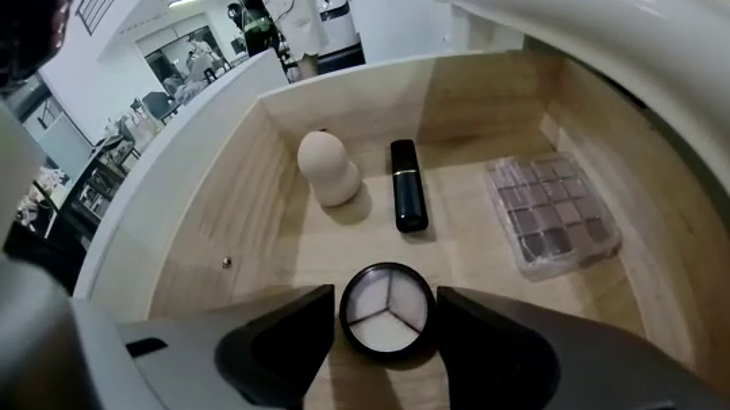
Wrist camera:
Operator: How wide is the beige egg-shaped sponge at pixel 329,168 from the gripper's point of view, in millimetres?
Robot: That'd be about 32 millimetres.
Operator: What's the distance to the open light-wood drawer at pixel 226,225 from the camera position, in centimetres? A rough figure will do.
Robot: I'd say 10 centimetres.
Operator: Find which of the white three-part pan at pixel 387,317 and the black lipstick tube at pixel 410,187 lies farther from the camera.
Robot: The farther one is the black lipstick tube.
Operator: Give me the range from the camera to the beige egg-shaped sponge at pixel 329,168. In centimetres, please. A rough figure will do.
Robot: 13 centimetres, roughly.
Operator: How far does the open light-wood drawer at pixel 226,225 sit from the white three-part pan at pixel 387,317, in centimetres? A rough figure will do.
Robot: I get 11 centimetres.
